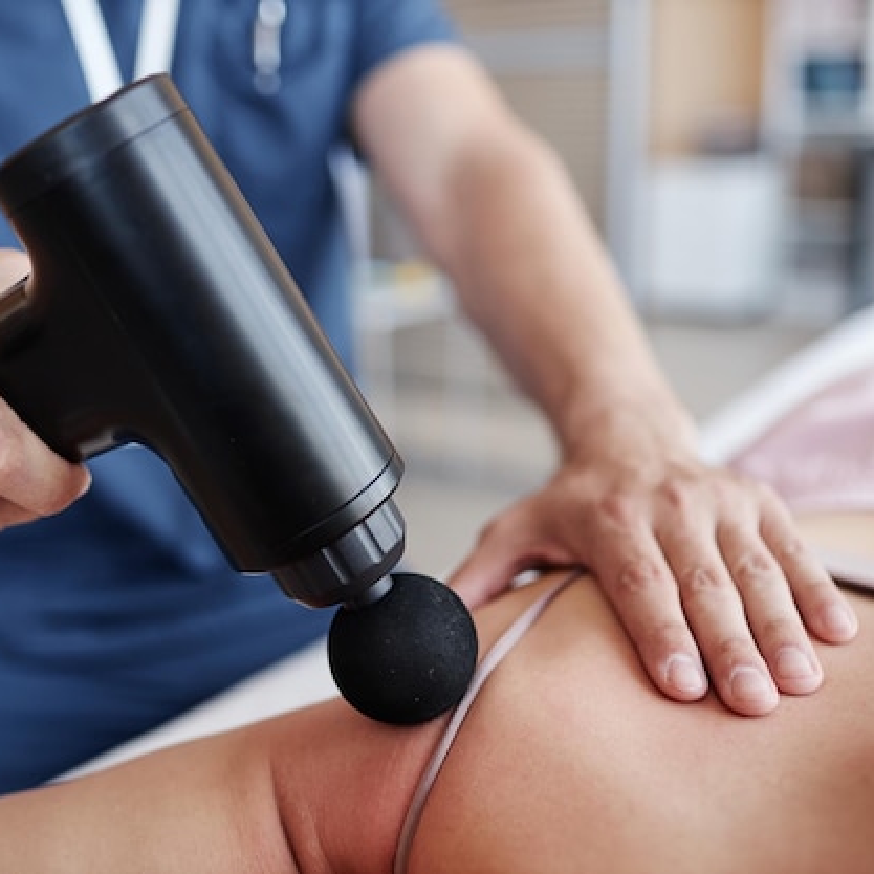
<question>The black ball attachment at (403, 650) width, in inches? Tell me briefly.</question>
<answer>Roughly 1.8 inches.</answer>
